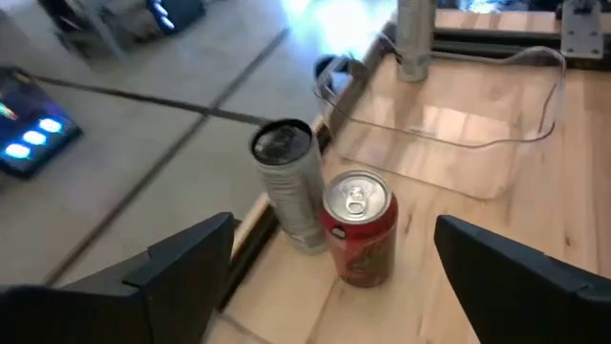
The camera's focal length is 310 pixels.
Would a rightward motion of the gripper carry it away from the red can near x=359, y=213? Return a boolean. false
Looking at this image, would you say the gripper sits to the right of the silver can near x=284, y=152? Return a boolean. true
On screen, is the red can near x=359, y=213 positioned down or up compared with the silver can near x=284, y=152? down
